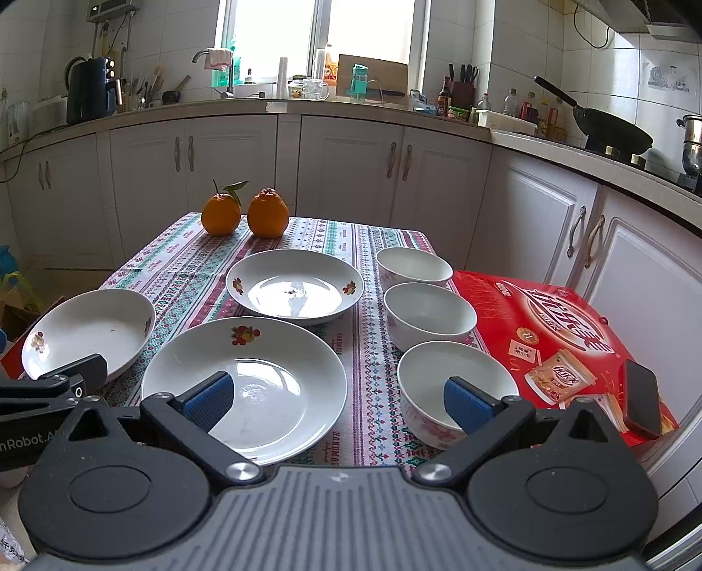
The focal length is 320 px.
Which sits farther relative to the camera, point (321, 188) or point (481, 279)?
point (321, 188)

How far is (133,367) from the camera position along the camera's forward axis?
29.5cm

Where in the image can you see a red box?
(557,334)

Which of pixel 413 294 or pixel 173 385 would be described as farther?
pixel 413 294

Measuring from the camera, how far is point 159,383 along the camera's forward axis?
25.8 cm

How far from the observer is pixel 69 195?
3.595ft

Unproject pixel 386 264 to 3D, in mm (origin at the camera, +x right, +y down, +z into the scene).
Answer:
(70, -55, 481)

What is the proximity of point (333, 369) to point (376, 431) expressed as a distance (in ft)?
0.227

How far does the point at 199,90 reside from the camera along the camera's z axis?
132.0 centimetres

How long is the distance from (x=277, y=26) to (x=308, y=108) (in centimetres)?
85.1

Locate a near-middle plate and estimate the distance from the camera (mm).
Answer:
(250, 378), 308 mm

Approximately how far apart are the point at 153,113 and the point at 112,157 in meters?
0.280

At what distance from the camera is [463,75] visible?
127.7 centimetres

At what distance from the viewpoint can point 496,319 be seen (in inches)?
18.29

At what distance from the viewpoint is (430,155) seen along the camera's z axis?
113.4cm

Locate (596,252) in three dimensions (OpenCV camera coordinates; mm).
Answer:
(632, -123, 618)

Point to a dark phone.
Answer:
(643,398)

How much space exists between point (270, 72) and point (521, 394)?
1784mm

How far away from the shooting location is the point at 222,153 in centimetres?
110.1

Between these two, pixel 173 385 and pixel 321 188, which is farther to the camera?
pixel 321 188
